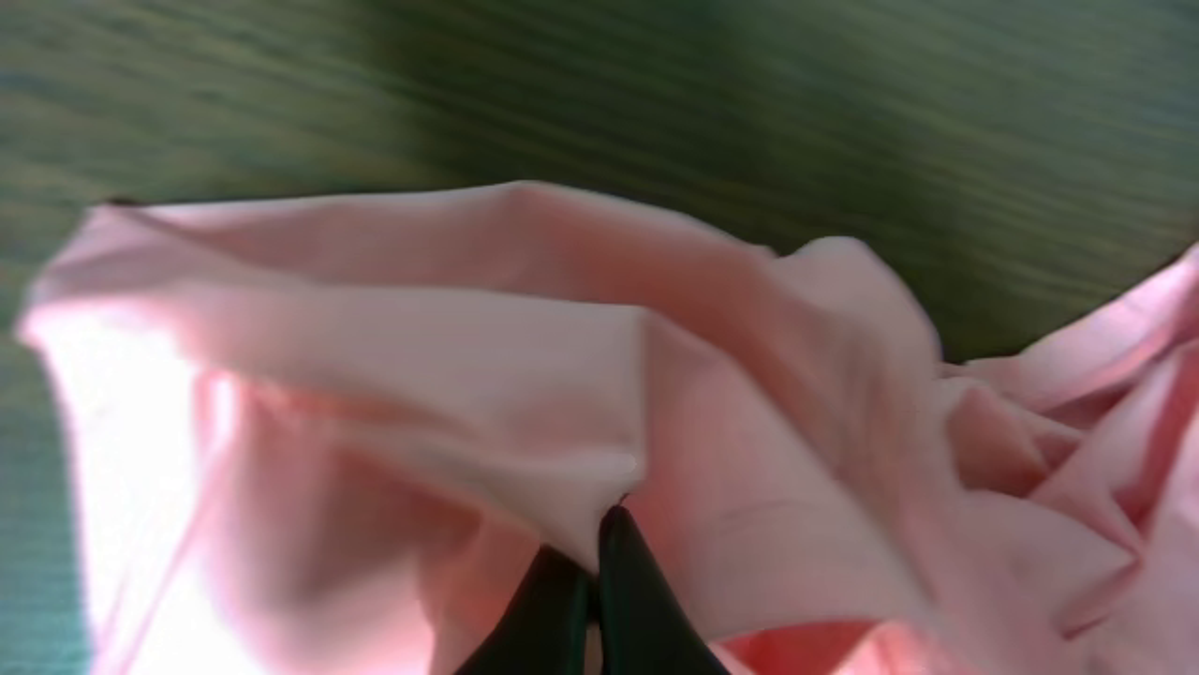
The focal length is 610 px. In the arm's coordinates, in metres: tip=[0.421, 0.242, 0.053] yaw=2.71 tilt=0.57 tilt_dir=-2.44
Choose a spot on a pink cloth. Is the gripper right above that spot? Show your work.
Pink cloth: at (381, 381)
Spot straight below the gripper: (530, 489)
Offset right in the image ≈ -0.034 m
Offset up in the image ≈ 0.027 m
Image right, in the arm's axes = (cos(yaw), sin(yaw)) = (cos(2.71), sin(2.71)) = (-0.908, 0.418)
Image up, in the arm's axes = (-sin(yaw), cos(yaw)) = (-0.418, -0.908)
Move = offset right · image right + offset up · image up = -0.034 · (-0.908, 0.418) + 0.027 · (-0.418, -0.908) = (0.020, -0.039) m
Target = tip + move = (0.421, 0.242) + (0.020, -0.039) = (0.441, 0.203) m
Distance to move = √(0.020² + (-0.039)²) = 0.044 m
Lined up (within 0.02 m)? 0.044 ≥ 0.02, so no
